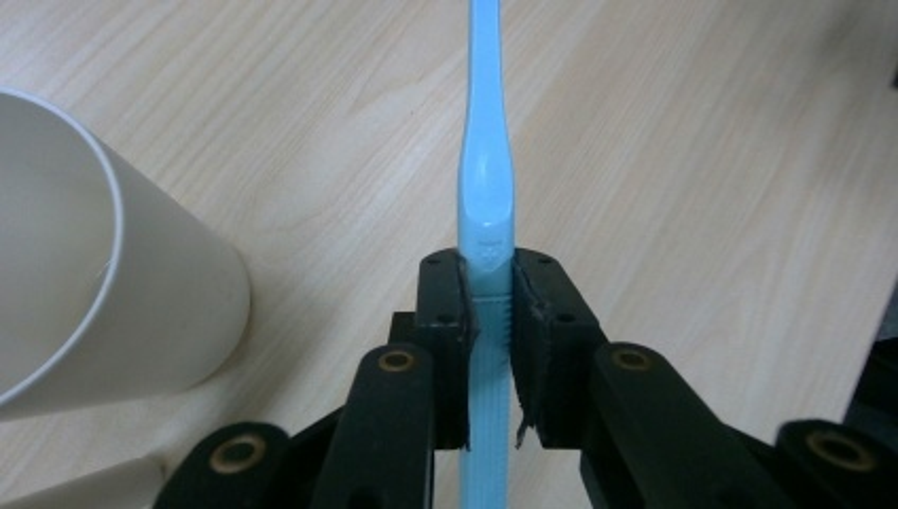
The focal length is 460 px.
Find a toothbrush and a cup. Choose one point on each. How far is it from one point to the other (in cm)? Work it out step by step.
Toothbrush: at (483, 164), depth ≈ 9.1 cm
Cup: at (126, 283), depth ≈ 9.8 cm
Difference across the image ≈ 8.0 cm
Depth difference = 9.8 − 9.1 = 0.7 cm
Distance = √(difference across the image² + depth difference²) = √(8.0² + 0.7²) = 8.0 cm
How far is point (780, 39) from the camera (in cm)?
24.9
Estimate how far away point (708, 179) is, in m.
0.223
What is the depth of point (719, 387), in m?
0.197
